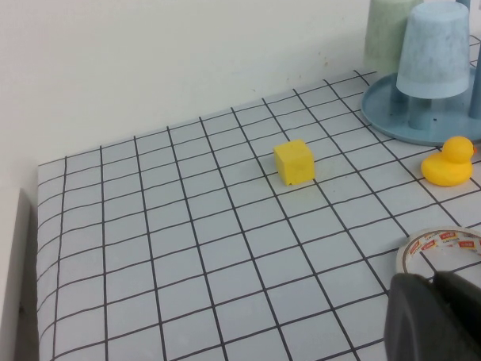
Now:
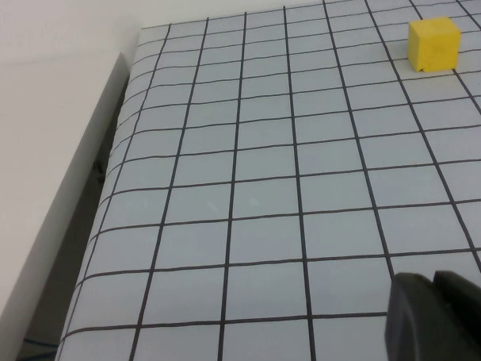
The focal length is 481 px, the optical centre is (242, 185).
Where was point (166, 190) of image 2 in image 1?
[103, 343]
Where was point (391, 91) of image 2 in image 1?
[271, 207]
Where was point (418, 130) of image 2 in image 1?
[297, 244]
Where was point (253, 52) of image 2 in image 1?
[151, 180]
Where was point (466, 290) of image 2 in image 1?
on the gripper
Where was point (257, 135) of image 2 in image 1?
[171, 269]
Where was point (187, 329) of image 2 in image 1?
out of view
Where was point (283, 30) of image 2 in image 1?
[171, 153]
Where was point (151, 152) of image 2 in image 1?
[80, 305]
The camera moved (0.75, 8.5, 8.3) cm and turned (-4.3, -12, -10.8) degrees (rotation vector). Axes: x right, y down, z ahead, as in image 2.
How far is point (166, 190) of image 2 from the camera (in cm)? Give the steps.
Same point in image 1: (103, 343)
Lens distortion: small
Corrected for the turn = (103, 343) rotated by (4.3, 12, 10.8) degrees = (187, 281)
Shift in y = 281 − 190 = 91 px
Pixels from centre = 281 − 185 = 96 px
Depth = (focal length × move down − pixels from centre × move ahead) / shift = (481 × 8.5 − 96 × 8.3) / 91 = (4088.5 − 796.8) / 91 = 3291.7 / 91 = 36.2 cm
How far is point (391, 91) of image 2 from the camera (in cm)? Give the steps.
Same point in image 1: (271, 207)
Lens distortion: small
Corrected for the turn = (271, 207) rotated by (4.3, 12, 10.8) degrees = (373, 186)
Shift in y = 186 − 91 = 95 px
Pixels from centre = 186 − 185 = 1 px
Depth = (focal length × move down − pixels from centre × move ahead) / shift = (481 × 8.5 − 1 × 8.3) / 95 = (4088.5 − 8.3) / 95 = 4080.2 / 95 = 42.9 cm
